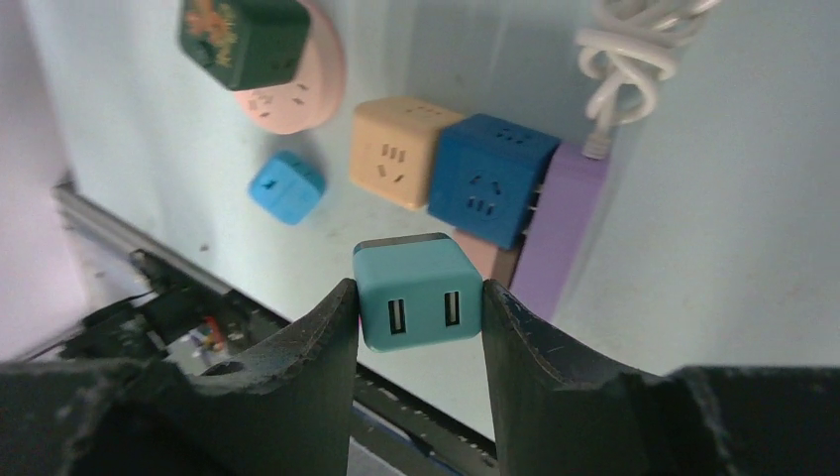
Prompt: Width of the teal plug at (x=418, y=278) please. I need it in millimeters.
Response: The teal plug at (x=418, y=278): about 39 millimeters.

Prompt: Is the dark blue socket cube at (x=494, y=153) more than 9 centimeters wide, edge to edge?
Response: Nope.

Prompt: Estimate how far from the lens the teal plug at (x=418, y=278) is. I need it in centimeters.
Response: Looks like 13.6 centimeters.

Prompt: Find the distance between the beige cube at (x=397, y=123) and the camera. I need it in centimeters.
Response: It's roughly 25.6 centimeters from the lens.

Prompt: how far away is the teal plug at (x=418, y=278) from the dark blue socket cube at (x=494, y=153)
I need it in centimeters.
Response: About 12.6 centimeters.

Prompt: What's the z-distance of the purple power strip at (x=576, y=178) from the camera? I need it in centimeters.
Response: 23.1 centimeters, roughly.

